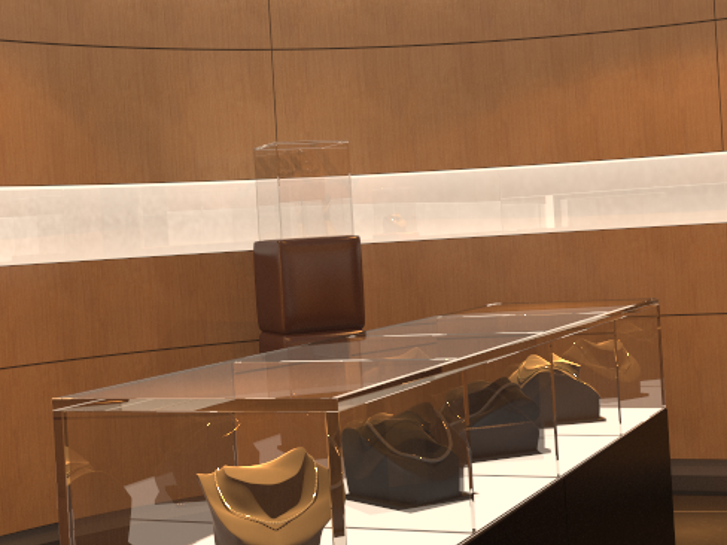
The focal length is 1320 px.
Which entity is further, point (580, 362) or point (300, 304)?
point (300, 304)

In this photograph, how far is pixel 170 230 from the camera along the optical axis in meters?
7.33

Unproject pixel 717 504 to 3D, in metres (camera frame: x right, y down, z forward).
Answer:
(1.83, 1.20, 6.87)

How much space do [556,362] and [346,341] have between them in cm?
54

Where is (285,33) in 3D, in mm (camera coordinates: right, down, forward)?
(-452, -1385, 7608)

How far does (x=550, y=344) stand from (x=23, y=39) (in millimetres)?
4335

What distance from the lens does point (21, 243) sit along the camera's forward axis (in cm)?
678

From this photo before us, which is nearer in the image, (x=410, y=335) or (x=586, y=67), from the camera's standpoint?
(x=410, y=335)

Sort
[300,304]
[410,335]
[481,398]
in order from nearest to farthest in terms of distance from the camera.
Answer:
[481,398] → [410,335] → [300,304]

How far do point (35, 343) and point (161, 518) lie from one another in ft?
15.1

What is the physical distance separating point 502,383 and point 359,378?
0.59 meters

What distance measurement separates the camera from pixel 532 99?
7.75 metres

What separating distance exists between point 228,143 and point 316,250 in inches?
42.4

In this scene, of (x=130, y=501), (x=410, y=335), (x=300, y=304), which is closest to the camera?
(x=130, y=501)

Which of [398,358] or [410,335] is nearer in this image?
[398,358]

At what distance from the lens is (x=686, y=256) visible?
7.56 meters

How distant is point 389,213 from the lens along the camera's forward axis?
25.5 feet

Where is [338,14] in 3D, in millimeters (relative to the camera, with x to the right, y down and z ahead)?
(-144, -1513, 7687)

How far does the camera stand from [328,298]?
6801 millimetres

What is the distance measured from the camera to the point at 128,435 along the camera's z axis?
2.43 metres

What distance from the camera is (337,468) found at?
225 cm

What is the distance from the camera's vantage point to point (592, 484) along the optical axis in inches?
142

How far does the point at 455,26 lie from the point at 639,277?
6.00ft
